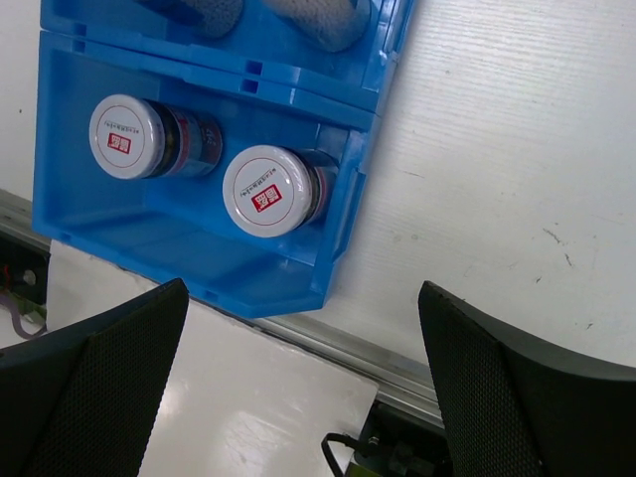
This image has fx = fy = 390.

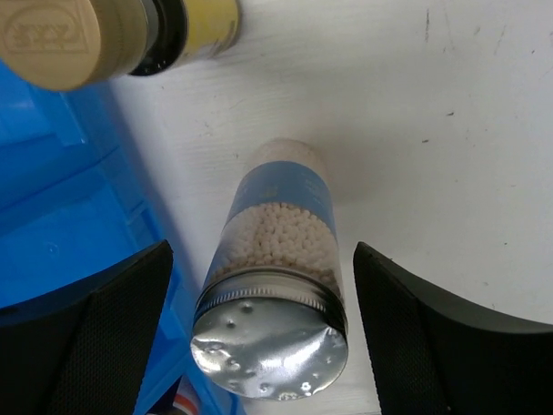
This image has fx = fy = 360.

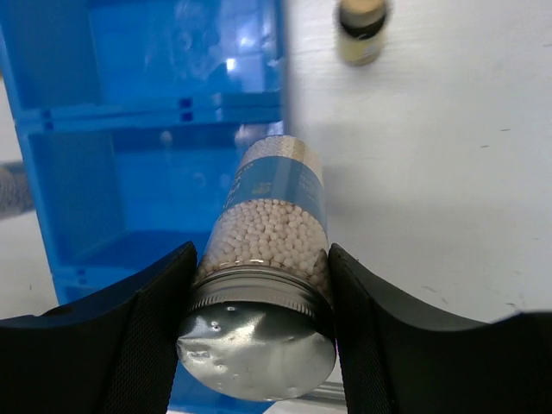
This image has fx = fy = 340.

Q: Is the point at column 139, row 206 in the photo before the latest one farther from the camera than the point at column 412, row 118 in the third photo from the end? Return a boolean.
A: false
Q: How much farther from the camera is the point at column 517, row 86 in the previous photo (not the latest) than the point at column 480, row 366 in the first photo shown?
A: 4.9 inches
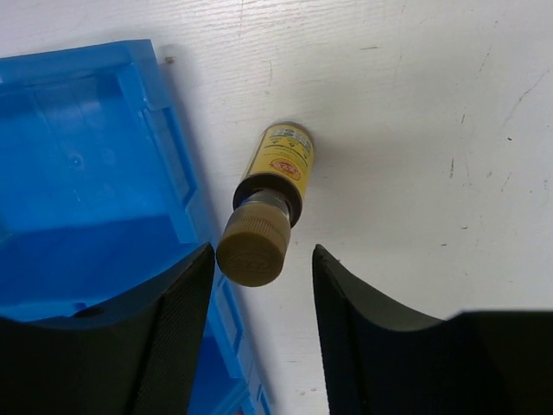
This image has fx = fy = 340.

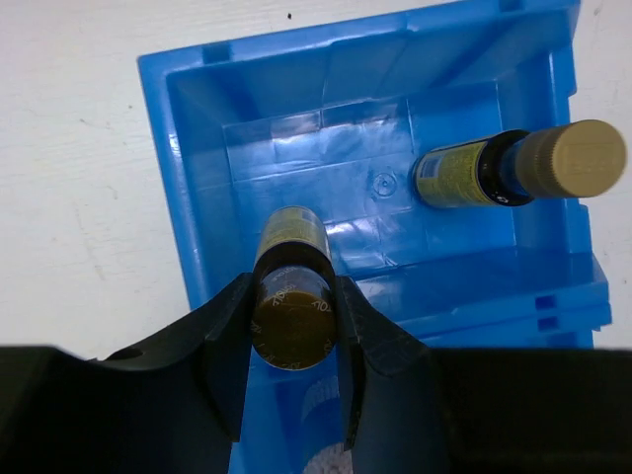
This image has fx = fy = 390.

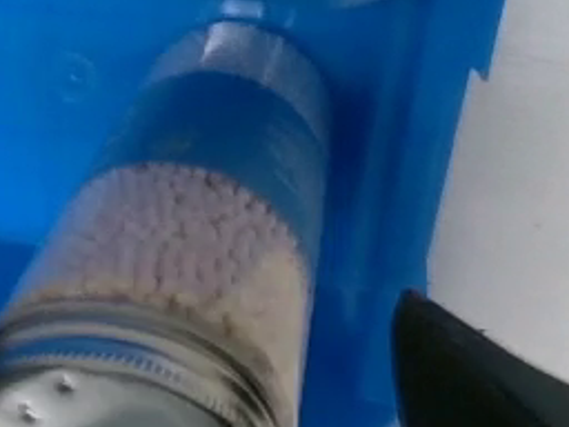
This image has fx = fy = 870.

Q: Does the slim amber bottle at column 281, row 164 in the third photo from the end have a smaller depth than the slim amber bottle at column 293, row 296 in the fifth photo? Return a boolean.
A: false
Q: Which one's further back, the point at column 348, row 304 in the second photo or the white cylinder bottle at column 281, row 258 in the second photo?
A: the point at column 348, row 304 in the second photo
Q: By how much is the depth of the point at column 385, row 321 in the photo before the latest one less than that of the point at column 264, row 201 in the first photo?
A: 6.3 inches
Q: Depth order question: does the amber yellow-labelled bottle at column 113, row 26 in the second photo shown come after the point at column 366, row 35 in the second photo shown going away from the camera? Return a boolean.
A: false
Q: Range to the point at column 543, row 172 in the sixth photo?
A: 10.7 inches
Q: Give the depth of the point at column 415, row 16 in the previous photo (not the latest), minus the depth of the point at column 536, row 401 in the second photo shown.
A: 4.9 inches
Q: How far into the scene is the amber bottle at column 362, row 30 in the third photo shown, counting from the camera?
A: 8.8 inches
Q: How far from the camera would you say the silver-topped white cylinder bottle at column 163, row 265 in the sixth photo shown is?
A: 5.7 inches
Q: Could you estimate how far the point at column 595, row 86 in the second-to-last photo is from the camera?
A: 11.3 inches
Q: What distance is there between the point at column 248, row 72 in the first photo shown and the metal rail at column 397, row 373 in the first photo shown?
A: 11.0 inches
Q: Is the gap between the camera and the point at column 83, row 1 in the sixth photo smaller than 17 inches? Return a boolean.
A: true
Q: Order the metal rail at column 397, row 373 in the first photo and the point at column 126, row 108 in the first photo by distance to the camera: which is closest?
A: the point at column 126, row 108 in the first photo
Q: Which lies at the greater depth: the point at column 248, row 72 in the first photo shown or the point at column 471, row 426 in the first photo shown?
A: the point at column 248, row 72 in the first photo shown
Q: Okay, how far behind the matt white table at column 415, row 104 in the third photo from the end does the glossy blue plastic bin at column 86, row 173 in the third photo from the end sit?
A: 2.3 inches
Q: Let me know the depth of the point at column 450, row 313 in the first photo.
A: 4.4 inches
